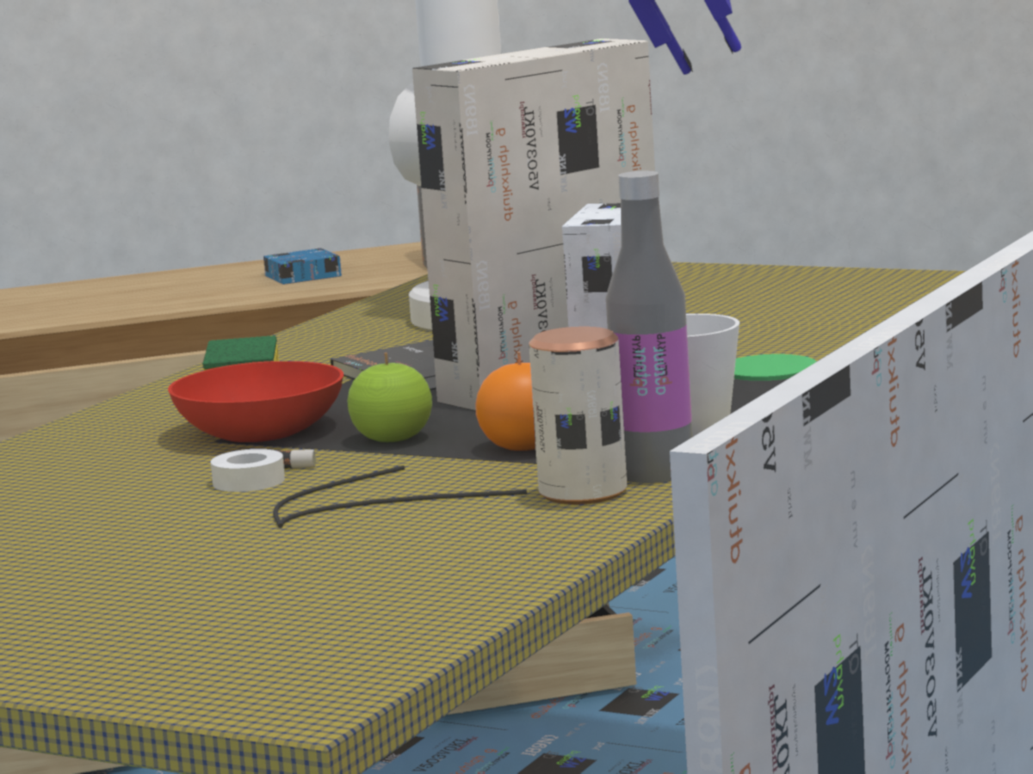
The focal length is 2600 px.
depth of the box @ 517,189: 2.2 meters
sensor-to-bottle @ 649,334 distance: 1.9 meters
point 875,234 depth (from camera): 5.5 meters
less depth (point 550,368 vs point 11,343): point 550,368
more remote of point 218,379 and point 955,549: point 218,379
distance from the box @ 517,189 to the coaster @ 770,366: 0.3 meters
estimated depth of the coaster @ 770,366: 2.3 meters
